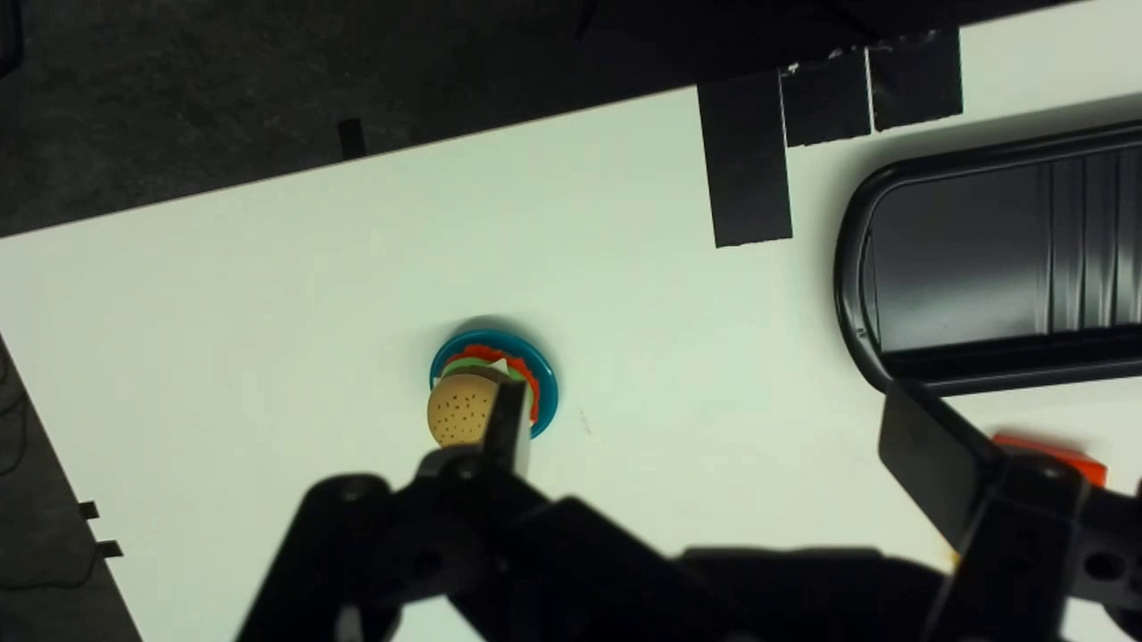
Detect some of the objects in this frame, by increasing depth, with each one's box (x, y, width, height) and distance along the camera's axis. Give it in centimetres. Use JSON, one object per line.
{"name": "black tray", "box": [834, 121, 308, 274], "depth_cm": 40.6}
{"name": "toy hamburger", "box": [427, 329, 131, 118], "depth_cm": 44.1}
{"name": "blue plate", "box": [429, 329, 130, 110], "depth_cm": 47.3}

